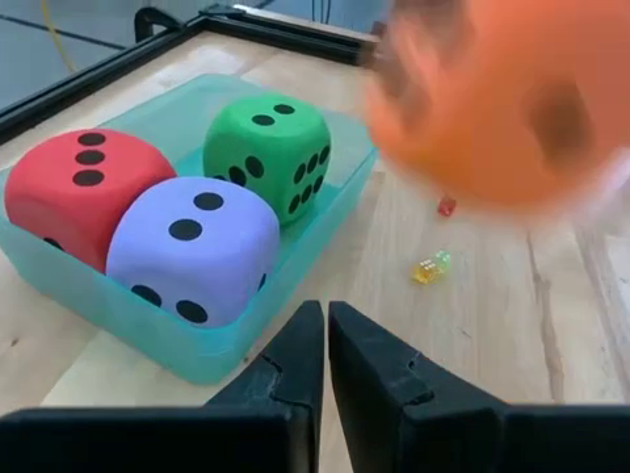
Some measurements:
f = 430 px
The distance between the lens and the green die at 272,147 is 0.30 m.
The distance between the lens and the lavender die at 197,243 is 0.21 m.
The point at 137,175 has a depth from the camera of 0.25 m.
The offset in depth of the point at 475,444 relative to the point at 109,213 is -0.19 m.
